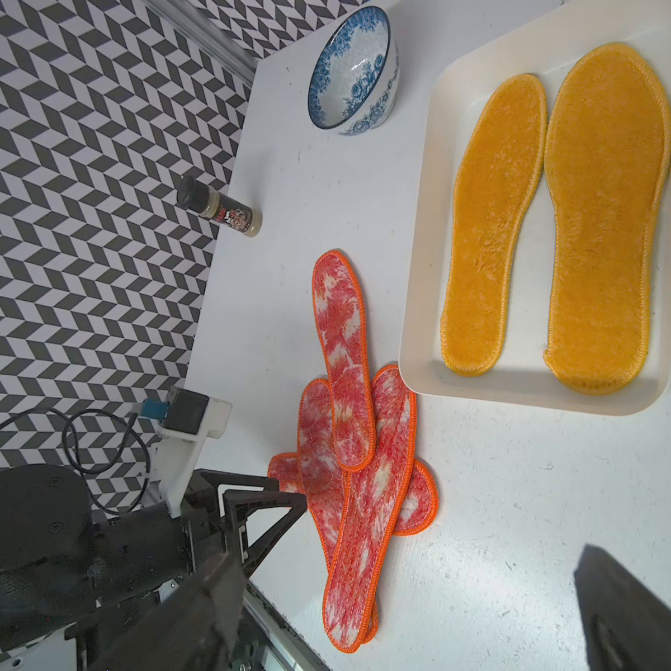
The shallow white box at pixel (541, 50): lateral and vertical shift needed to align the TCP?
Answer:
12.6 cm to the right; 15.4 cm up
Distance of the yellow insole at pixel (500, 166) from the gripper fingertips?
Answer:
30.6 cm
How far forward must the end effector still travel before its fingertips come level with the shallow white box at pixel (541, 50)?
Answer:
30.3 cm
